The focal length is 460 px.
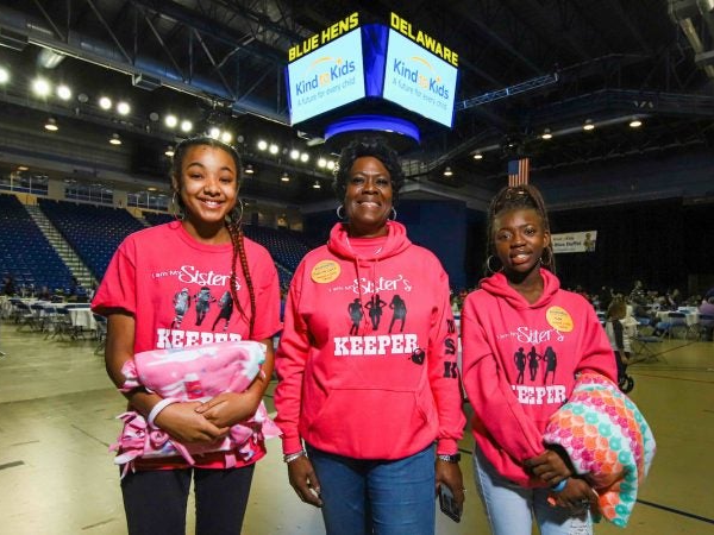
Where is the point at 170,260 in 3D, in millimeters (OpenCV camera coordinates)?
(-512, -18, 1287)

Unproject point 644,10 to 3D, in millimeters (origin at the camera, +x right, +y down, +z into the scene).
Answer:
(6586, -5900, 10277)

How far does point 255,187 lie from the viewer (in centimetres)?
2350

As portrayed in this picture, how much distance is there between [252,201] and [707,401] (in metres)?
22.0

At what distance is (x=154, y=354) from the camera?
1.13 metres

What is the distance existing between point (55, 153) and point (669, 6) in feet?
60.8

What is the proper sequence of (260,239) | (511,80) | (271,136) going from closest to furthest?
(511,80) < (271,136) < (260,239)

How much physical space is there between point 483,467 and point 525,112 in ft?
50.2

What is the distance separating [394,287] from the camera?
1367 millimetres

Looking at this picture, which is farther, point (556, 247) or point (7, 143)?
point (556, 247)

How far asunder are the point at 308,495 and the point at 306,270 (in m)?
0.65

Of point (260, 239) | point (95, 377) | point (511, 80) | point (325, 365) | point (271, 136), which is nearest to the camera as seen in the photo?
point (325, 365)

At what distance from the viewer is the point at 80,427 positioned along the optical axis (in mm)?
3938

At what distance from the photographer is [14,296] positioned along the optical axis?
12.9 m

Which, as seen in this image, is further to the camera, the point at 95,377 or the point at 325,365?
the point at 95,377

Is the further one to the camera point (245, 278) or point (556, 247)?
point (556, 247)

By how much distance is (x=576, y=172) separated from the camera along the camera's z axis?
20.3 m

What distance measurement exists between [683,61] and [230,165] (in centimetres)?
1525

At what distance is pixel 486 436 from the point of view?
55.5 inches

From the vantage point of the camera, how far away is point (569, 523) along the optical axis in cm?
129

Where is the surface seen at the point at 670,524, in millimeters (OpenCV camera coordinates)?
(1593, 1308, 2274)

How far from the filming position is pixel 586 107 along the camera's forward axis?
12.8 metres

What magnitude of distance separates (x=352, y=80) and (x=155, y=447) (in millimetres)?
7600
